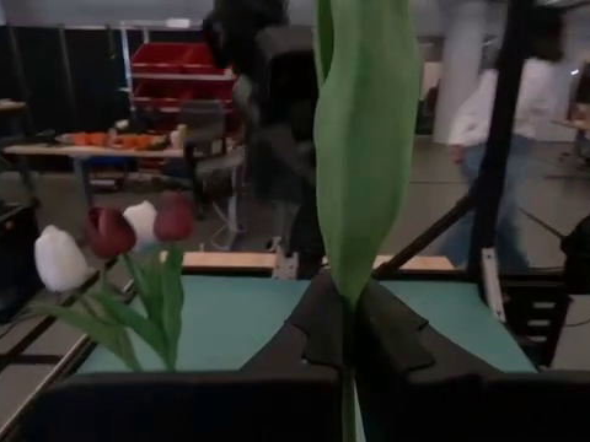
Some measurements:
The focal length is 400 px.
Query: From the camera, how far is point x=400, y=92 in meters?
Result: ~0.08 m
Query: Distance from point x=178, y=131 to point x=400, y=92 in meters?
Result: ~3.14 m
Query: Which object, point x=557, y=321 or point x=48, y=155, has more distance to the camera?
Result: point x=48, y=155
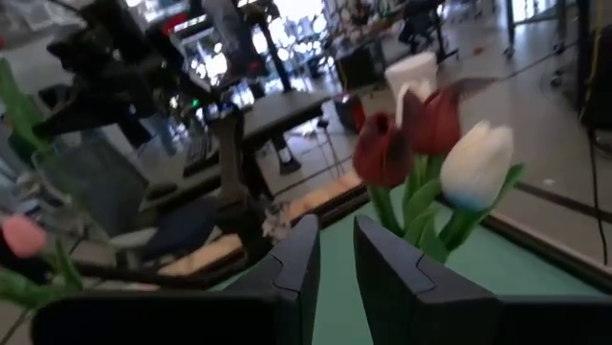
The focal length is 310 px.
Query: From the camera, how far is point x=164, y=275 in meters?
Result: ~0.60 m
Query: Distance from point x=164, y=275 to point x=39, y=135 in meters?
Result: ~0.35 m
Query: Which object, point x=337, y=310 or point x=191, y=228, has more distance to the camera?
Result: point x=191, y=228
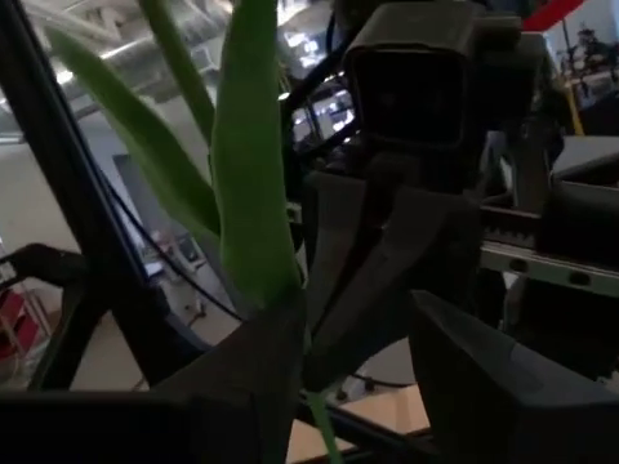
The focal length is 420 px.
Query: From the camera, how far is point x=246, y=201 in meters?
Result: ~0.09 m
Query: Distance from point x=58, y=161 to point x=441, y=355 in meters?
Result: ~0.37 m
Query: Which object, point x=613, y=205 or point x=58, y=161, has more distance to the camera?
Result: point x=58, y=161
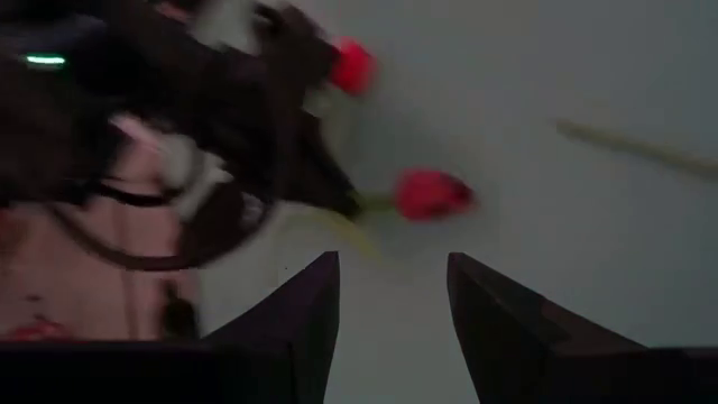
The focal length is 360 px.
Query: From the camera, how far is point x=30, y=106 in meters?
Result: ~0.15 m
Query: Distance from point x=663, y=118 to point x=375, y=231 in meters?
Result: ~0.20 m
Query: Which object, point x=375, y=231 or point x=195, y=119, has more distance to the camera?
Result: point x=375, y=231
